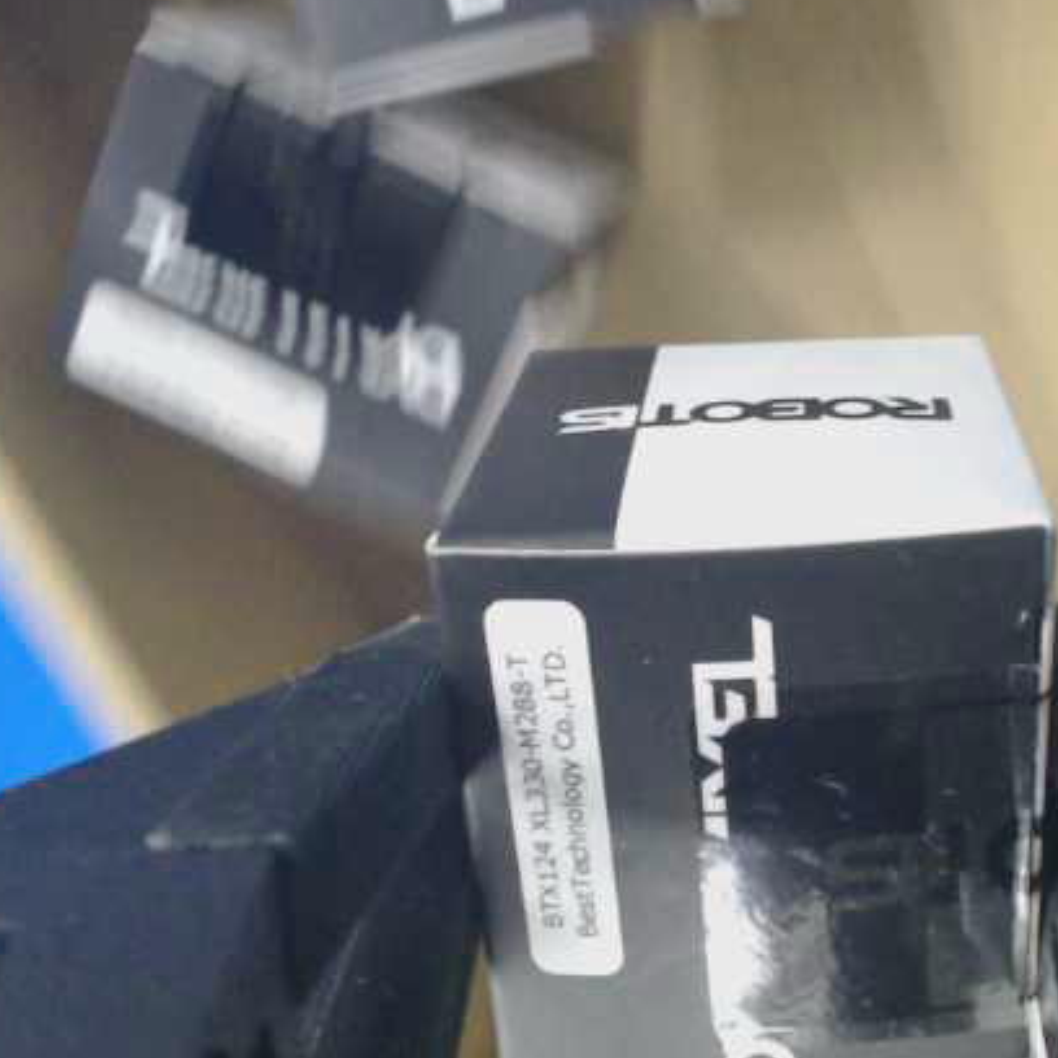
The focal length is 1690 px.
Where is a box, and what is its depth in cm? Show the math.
Location: (742, 579)
Endpoints: (462, 731), (1043, 731)
Size in pixels = 1043 - 462 = 581 px
Real size ≈ 4.3 cm
Depth = focal length × real size / size in pixels = 1690 × 4.3 / 581 = 12.5 cm
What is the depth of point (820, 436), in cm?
13.4
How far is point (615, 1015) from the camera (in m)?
0.139
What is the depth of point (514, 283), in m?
0.219
